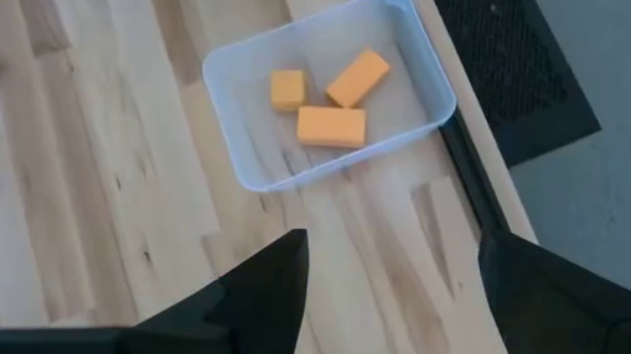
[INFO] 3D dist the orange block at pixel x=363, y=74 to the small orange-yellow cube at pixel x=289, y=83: 3 in
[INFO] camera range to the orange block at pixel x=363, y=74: 15 in
